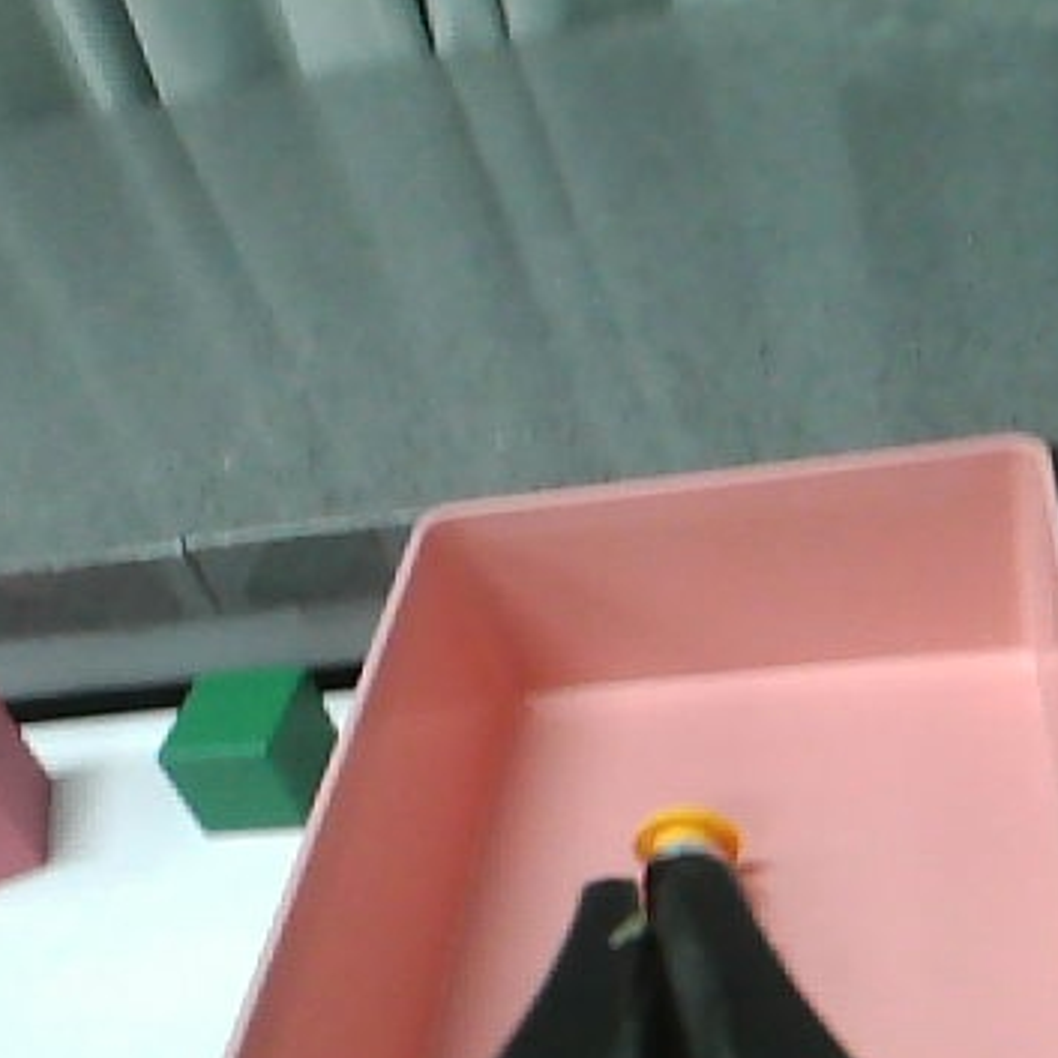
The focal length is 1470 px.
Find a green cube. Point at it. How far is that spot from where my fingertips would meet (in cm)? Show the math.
Where the fingertips would meet: at (684, 984), depth: about 11.7 cm
Green cube: at (247, 750), depth: about 56.9 cm
Forward = object depth - fingertip depth = 56.9 - 11.7 = 45.2 cm
Right of the fingertips: about -15.7 cm
Down from the fingertips: about 3.4 cm
Straight-line distance = sqrt(forward^2 + right^2 + down^2) = sqrt(45.2^2 + (-15.7)^2 + 3.4^2) = 48.0 cm
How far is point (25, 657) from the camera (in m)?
0.66
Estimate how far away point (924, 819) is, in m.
0.53
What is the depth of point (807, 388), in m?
0.61
